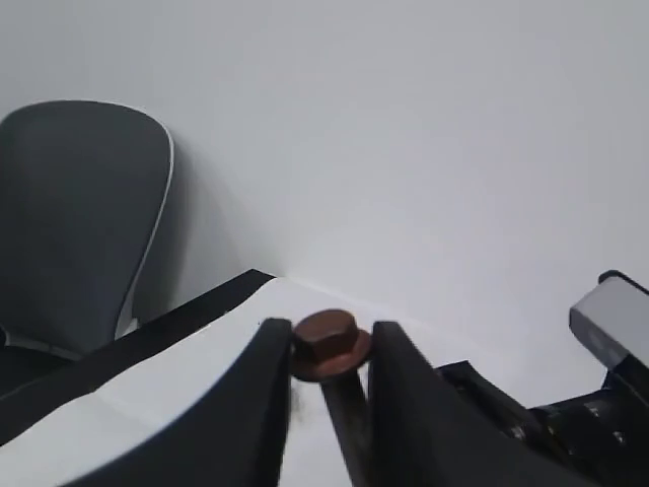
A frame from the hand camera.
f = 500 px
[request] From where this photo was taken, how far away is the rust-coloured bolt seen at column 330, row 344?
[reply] 11 centimetres
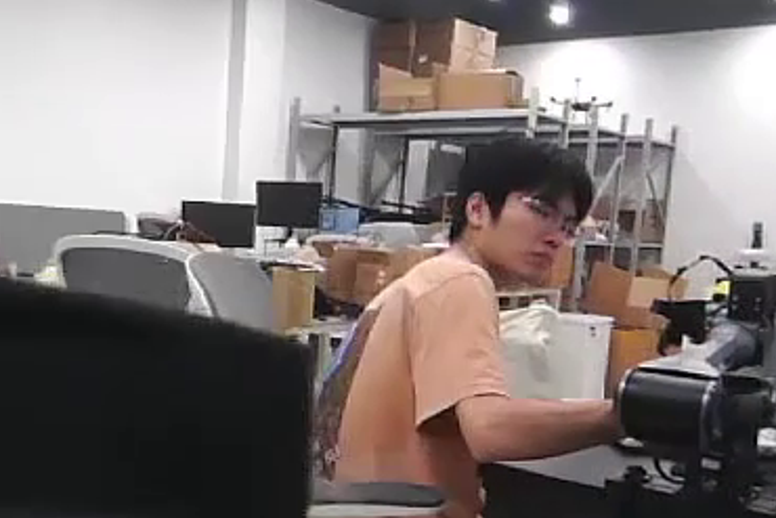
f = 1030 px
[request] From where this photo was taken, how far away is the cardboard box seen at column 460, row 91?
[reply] 533 centimetres
